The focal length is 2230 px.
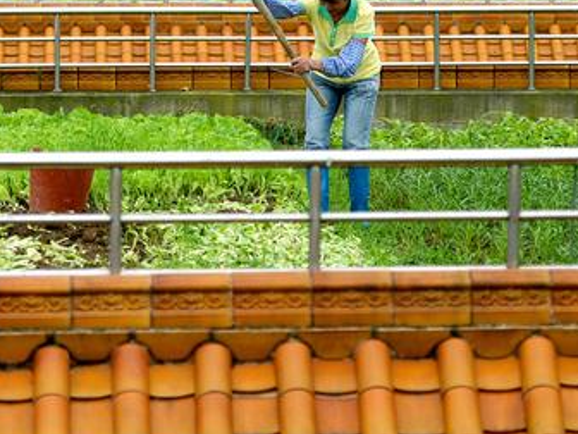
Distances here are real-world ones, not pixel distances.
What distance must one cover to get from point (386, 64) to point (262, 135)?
6.82 feet

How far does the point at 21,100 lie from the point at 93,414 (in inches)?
444

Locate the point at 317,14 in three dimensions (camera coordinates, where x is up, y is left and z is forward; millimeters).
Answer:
(1058, -149, 11647)

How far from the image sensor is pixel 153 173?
1360cm

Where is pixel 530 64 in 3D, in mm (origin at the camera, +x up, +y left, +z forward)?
(1301, -2063, 19084)

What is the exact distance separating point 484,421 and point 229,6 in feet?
36.5

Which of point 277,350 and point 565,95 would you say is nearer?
point 277,350

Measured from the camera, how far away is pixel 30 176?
12.8 m

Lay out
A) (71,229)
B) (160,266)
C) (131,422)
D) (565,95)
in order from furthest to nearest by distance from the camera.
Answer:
(565,95) > (71,229) > (160,266) > (131,422)

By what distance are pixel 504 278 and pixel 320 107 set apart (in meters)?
4.32

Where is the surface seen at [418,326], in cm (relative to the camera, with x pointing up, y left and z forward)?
(-38, -45, 785)

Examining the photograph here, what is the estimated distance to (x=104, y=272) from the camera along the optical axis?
7779 millimetres

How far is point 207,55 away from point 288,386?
11907 millimetres

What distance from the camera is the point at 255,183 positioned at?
1379 centimetres

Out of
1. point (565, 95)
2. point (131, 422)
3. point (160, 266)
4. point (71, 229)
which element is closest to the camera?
point (131, 422)

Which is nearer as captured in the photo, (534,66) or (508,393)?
(508,393)

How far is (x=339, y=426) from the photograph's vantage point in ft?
25.1

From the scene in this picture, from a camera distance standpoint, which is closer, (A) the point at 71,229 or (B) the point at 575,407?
(B) the point at 575,407

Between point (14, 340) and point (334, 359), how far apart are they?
1121 mm

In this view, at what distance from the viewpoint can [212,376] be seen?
769cm

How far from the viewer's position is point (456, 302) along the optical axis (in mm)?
7851

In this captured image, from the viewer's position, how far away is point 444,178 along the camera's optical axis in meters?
12.7

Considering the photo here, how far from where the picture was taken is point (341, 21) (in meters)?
11.7
